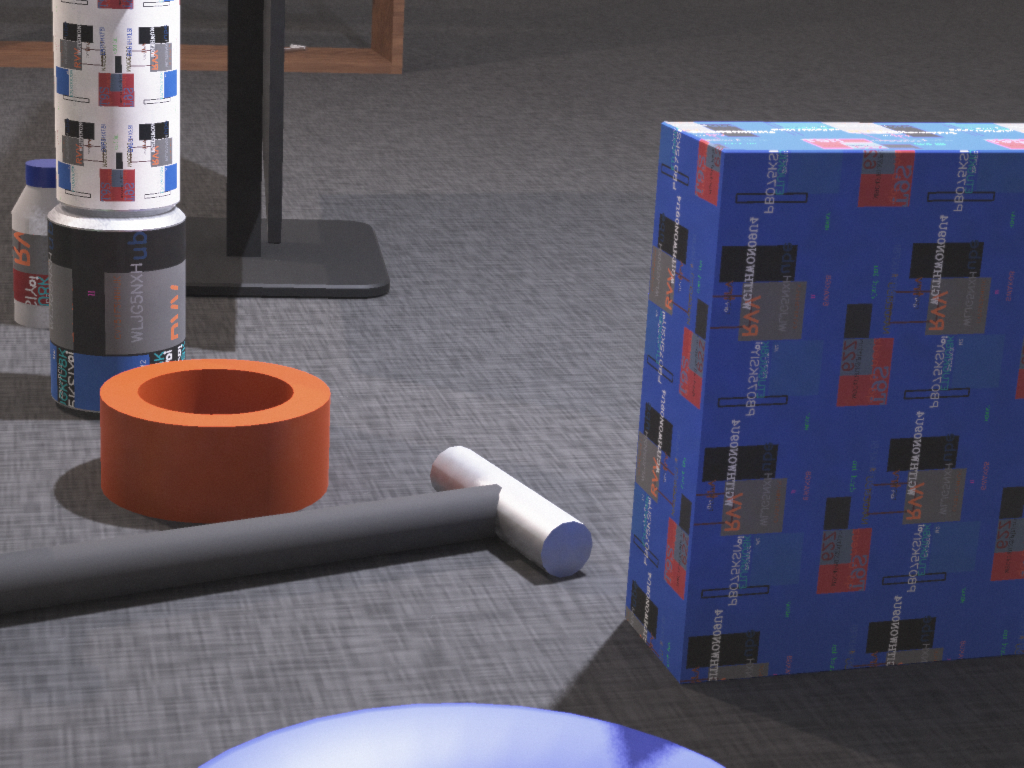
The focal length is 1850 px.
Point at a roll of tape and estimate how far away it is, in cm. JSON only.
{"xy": [214, 449], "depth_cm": 86.0}
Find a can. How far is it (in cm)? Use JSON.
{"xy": [112, 299], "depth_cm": 98.9}
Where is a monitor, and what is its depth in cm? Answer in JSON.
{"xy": [306, 243], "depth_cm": 140.4}
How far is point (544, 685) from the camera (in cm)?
72.5
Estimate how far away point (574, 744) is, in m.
0.640
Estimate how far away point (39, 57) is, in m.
2.318
